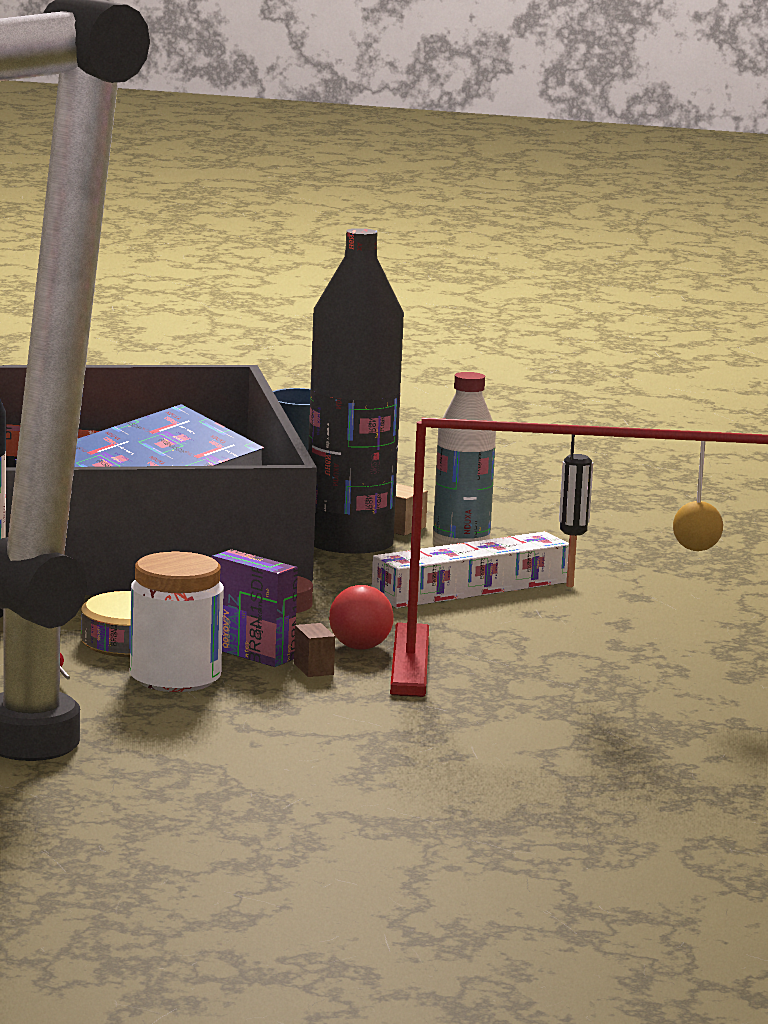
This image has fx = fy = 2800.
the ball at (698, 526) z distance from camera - 2.37 meters.
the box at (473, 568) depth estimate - 2.61 meters.
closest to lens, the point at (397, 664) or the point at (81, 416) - The point at (397, 664).
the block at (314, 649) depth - 2.39 meters.
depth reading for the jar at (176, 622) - 2.32 meters.
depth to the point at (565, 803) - 2.15 meters.
